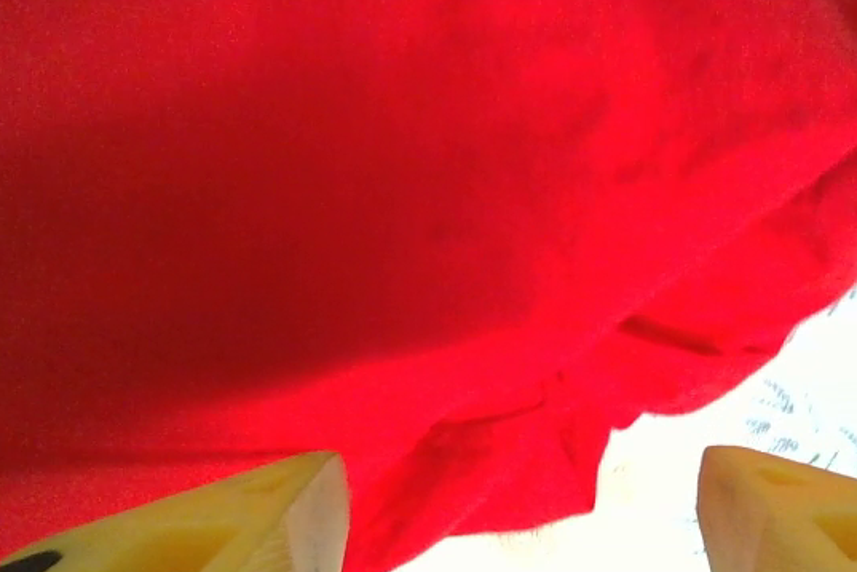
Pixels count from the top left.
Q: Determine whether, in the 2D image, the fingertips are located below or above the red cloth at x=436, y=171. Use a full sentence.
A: In the 2D image, the fingertips are below the red cloth at x=436, y=171.
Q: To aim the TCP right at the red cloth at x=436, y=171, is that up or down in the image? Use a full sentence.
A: In the camera picture, the vertical way to aim at the red cloth at x=436, y=171 is up.
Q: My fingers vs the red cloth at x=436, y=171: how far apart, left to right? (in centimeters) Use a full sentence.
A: Relative to the jaws, the side-to-side position of the red cloth at x=436, y=171 is 2.2 centimeters to the left.
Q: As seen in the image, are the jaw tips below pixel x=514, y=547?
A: No.
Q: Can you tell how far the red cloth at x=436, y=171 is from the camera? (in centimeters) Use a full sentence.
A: Along the camera's viewing axis, the red cloth at x=436, y=171 is 16.7 centimeters out.
